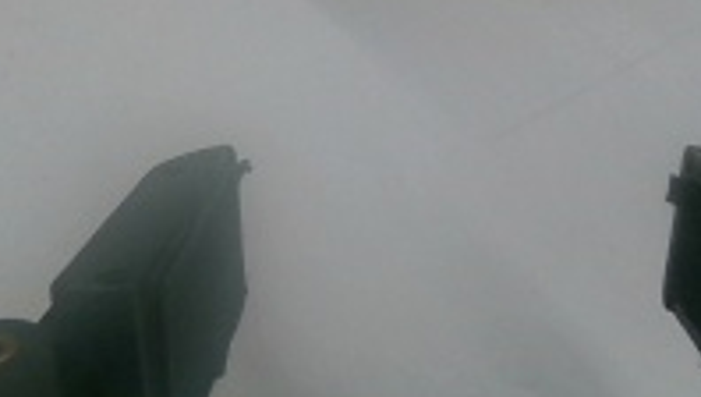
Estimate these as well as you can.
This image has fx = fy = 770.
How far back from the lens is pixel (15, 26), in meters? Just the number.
0.192
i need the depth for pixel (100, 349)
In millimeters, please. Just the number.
70
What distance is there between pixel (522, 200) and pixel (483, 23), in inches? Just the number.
2.8
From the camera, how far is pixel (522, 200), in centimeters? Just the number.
18.6
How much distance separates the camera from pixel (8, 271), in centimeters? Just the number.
14.8
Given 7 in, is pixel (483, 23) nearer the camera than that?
no
